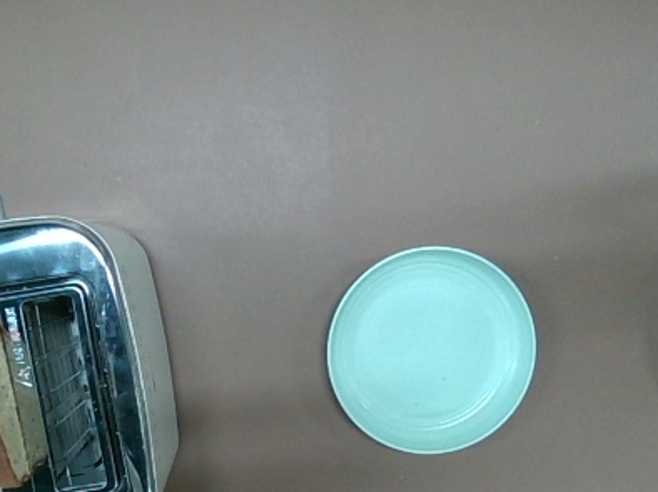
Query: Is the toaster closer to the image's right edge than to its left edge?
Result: No.
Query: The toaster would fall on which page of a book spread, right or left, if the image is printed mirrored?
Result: Right.
